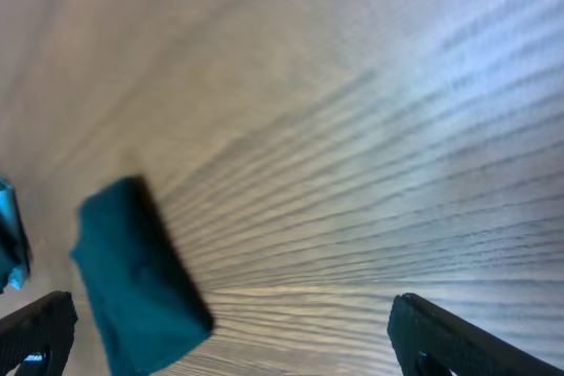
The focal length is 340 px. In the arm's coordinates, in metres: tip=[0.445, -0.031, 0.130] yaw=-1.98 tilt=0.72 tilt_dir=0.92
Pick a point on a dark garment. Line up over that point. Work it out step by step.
Dark garment: at (155, 323)
Where the gripper would land: (386, 199)
Gap right in the picture ≈ -0.189 m
Gap up in the picture ≈ -0.160 m
Picture right, in the arm's axes = (cos(yaw), sin(yaw)) = (cos(-1.98), sin(-1.98)) = (-0.398, -0.917)
Picture up, in the arm's axes = (-sin(yaw), cos(yaw)) = (0.917, -0.398)
Move = gap right × picture right + gap up × picture up = -0.189 × (-0.398, -0.917) + (-0.160) × (0.917, -0.398) = (-0.071, 0.237) m
Goal = tip + move = (0.445, -0.031) + (-0.071, 0.237) = (0.374, 0.206) m
Distance to move = √((-0.071)² + 0.237²) = 0.247 m
Already lined up (within 0.02 m)? 0.247 ≥ 0.02, so no
